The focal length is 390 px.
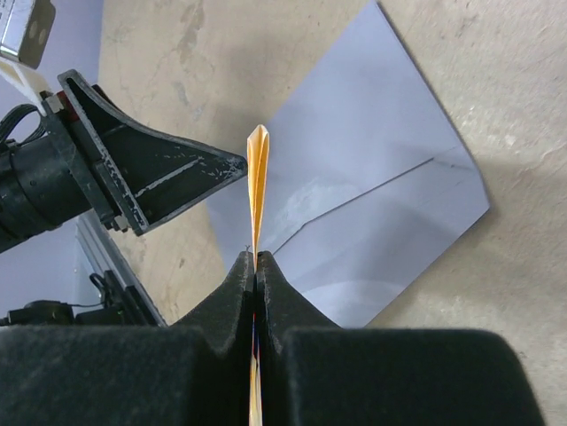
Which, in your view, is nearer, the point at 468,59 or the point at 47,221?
the point at 468,59

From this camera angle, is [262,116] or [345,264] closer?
[345,264]

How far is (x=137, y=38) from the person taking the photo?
458 mm

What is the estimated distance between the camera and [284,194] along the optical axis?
0.28 meters

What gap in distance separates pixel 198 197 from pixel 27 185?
105 mm

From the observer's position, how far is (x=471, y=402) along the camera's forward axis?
3.2cm

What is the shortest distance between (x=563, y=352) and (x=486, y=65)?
12.4 centimetres

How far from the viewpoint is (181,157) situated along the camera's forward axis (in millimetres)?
243

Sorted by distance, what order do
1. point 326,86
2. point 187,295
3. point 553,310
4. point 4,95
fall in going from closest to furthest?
point 553,310, point 326,86, point 187,295, point 4,95

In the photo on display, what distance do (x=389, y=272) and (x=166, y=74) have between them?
12.60 inches

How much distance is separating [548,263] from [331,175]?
121 mm

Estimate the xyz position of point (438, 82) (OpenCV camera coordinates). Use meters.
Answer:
(0.075, -0.063, 0.190)

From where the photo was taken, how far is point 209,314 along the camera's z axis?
3.61 inches

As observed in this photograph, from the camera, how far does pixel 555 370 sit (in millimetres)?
161

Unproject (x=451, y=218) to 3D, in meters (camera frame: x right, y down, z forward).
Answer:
(0.080, 0.003, 0.189)

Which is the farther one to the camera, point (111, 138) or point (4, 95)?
point (4, 95)

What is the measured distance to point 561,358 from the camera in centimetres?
16.0

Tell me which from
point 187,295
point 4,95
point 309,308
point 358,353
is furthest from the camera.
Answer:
point 4,95

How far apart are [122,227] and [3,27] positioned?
0.13 meters

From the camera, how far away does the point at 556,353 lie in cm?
16.1

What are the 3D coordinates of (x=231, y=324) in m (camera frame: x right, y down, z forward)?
(-0.012, 0.025, 0.086)

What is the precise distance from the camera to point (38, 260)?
70.4 cm

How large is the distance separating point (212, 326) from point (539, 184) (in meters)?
0.15
